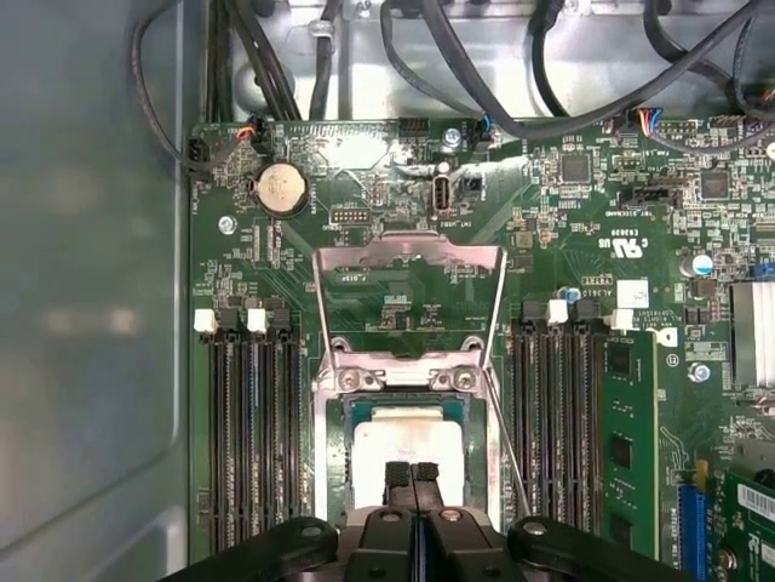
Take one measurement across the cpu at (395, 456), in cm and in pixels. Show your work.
True size ≈ 4.4 cm
Edge pixels: (351, 458), (464, 454)
Size in pixels = sqrt((464 - 351)^2 + (458 - 454)^2) = 113 px
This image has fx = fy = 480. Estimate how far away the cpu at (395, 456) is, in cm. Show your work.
Distance from the camera = focal length * true size / size in pixels = 480 * 4.4 / 113 = 18.7 cm
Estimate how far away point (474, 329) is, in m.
0.199
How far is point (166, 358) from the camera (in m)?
0.187
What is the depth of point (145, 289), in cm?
17.2
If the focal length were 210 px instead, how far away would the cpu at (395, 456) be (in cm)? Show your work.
Distance from the camera = focal length * true size / size in pixels = 210 * 4.4 / 113 = 8.2 cm
